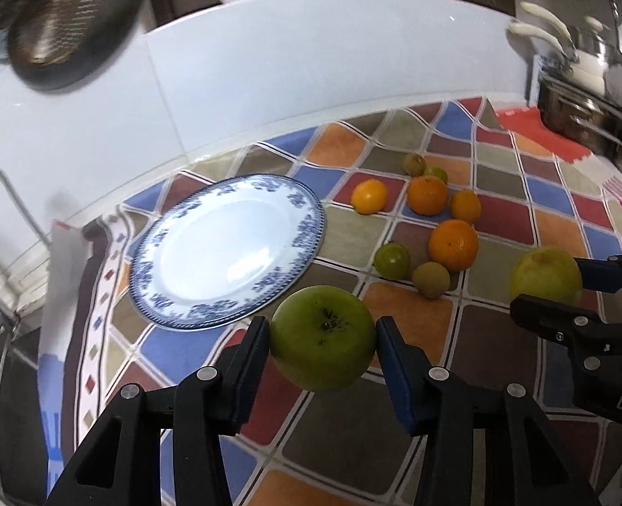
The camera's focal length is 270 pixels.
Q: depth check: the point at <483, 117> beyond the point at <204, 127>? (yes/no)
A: Yes
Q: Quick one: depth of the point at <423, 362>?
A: ~7.9 cm
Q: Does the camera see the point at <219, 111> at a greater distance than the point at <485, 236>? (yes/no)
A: Yes
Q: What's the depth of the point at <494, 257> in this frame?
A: ~20.1 cm
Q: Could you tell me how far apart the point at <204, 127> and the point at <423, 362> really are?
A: ~36.6 cm
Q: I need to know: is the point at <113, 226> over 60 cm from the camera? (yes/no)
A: No
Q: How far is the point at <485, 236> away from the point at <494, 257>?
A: ~2.7 cm
